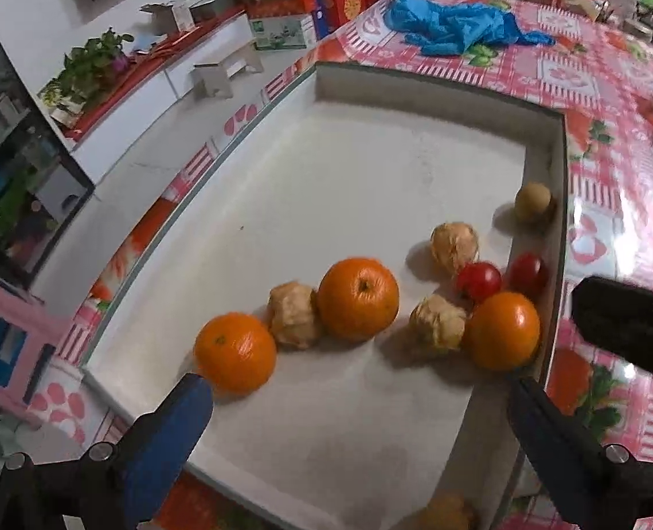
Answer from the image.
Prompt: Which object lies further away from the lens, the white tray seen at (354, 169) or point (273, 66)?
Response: point (273, 66)

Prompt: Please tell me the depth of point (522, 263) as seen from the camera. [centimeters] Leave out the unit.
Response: 16.2

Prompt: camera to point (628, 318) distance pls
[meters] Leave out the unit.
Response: 0.057

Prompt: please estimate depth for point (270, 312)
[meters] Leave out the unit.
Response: 0.168

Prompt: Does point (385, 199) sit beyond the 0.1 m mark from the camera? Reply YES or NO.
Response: YES

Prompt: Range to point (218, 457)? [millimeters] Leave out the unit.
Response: 152

